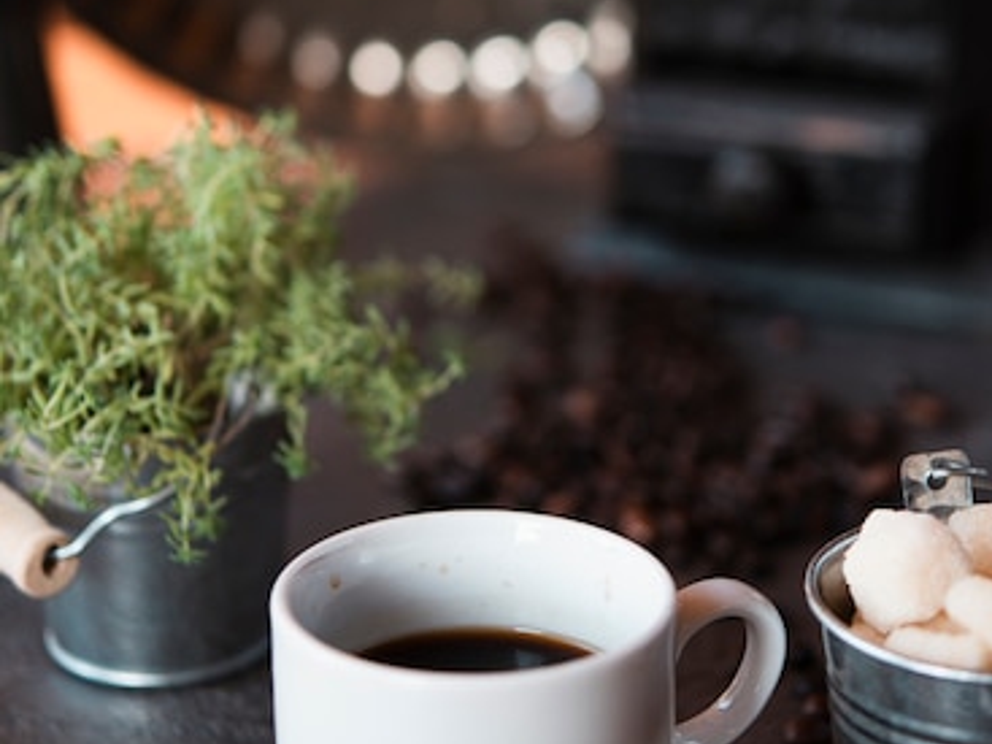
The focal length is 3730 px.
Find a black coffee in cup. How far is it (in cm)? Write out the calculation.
Position in the image: (477, 650)
Edge pixels: (360, 650), (590, 647)
Span in pixels = sqrt((590 - 360)^2 + (650 - 647)^2) = 230 px
Physical span: about 4.2 cm
Depth = focal length * physical span / span in pixels = 3730 * 4.2 / 230 = 68.1 cm
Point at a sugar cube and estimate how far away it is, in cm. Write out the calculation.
Position in the image: (901, 566)
Edge pixels: (860, 615), (944, 523)
Span in pixels = sqrt((944 - 860)^2 + (615 - 523)^2) = 125 px
Physical span: about 2.1 cm
Depth = focal length * physical span / span in pixels = 3730 * 2.1 / 125 = 62.7 cm
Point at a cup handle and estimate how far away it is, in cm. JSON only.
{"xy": [747, 672], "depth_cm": 68.2}
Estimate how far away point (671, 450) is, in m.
0.895
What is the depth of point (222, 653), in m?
0.770
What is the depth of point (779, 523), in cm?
85.1
